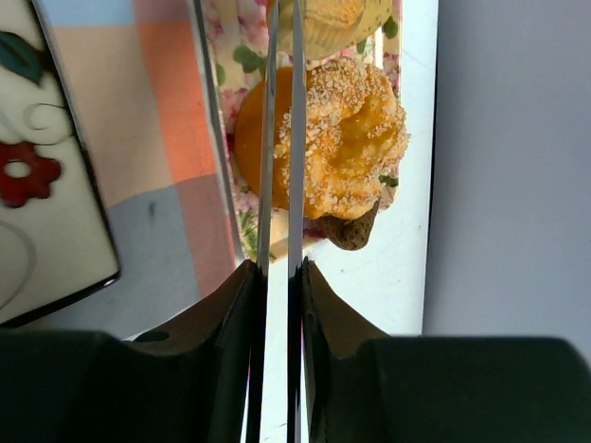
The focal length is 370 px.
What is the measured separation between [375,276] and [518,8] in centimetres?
33.2

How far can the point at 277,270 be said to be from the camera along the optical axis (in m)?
0.354

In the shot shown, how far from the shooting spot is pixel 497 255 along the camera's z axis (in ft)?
1.603

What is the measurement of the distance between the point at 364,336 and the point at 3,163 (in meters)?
0.213

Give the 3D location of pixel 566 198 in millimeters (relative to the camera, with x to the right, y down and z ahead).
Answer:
(301, -26, 407)

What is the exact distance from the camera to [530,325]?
479 millimetres

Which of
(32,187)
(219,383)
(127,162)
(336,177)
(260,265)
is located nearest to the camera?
(219,383)

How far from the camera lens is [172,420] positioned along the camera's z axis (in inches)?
2.15

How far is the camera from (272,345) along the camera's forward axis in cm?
38.1

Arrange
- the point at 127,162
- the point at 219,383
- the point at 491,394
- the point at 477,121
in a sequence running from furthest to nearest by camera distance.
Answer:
1. the point at 477,121
2. the point at 127,162
3. the point at 219,383
4. the point at 491,394

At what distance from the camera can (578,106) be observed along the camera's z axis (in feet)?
1.220

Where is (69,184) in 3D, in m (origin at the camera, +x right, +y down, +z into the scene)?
(-0.130, -0.022, 0.212)

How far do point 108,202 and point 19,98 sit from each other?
0.240ft

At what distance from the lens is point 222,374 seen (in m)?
0.074

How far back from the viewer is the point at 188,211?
277 millimetres

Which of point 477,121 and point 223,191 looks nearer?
point 223,191

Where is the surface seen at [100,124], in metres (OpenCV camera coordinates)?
(-0.119, -0.059, 0.225)

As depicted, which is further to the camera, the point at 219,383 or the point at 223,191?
the point at 223,191

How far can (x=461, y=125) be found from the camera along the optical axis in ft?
1.561

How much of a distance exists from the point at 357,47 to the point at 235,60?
0.438ft

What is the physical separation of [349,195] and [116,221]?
161mm

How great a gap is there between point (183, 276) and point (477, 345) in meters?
0.278

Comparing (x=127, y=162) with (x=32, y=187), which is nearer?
(x=32, y=187)
